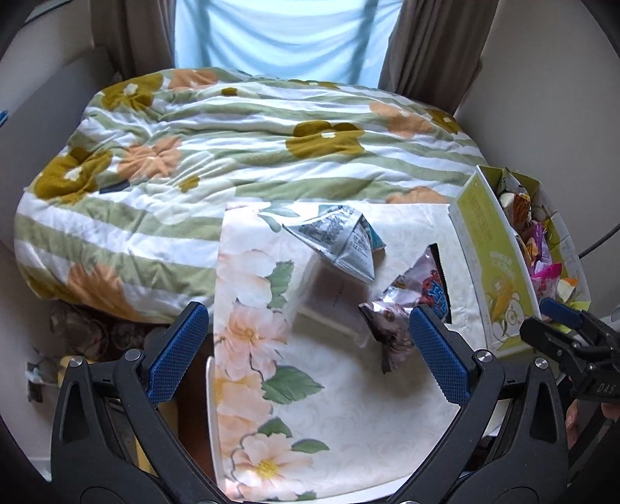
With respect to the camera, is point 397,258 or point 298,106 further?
point 298,106

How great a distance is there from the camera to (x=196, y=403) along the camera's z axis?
69.3 cm

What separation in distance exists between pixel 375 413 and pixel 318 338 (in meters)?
0.13

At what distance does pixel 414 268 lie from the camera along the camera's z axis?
262mm

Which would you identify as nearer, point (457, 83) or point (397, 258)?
point (397, 258)

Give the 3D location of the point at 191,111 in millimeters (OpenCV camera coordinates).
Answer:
(-464, -492, 754)

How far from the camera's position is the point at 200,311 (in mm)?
101

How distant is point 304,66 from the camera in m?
1.18

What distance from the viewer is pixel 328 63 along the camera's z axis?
1173 mm

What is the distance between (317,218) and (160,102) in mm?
967

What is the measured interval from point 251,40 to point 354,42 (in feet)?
1.99

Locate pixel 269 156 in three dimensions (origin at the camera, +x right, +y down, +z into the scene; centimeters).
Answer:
(-12.5, -25.3, 70.3)

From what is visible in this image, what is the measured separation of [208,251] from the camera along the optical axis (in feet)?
1.76

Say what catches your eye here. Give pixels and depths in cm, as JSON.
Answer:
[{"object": "green-striped flowered quilt", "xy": [240, 147], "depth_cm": 71.2}]

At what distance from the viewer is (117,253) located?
47.9 cm

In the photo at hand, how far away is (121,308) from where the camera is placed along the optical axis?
49.1cm

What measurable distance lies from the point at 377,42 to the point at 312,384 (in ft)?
5.35
